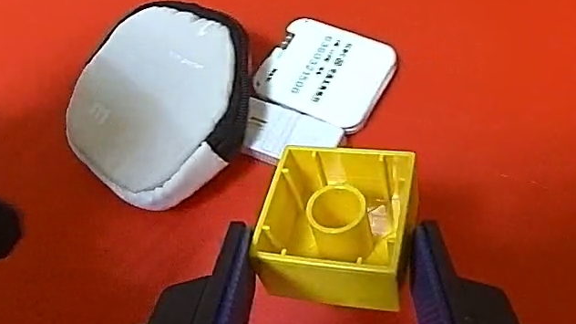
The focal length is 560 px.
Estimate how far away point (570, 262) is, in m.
0.16
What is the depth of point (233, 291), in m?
0.09
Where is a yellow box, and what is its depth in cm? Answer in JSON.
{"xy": [336, 219], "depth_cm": 12.3}
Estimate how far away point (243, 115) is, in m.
0.19
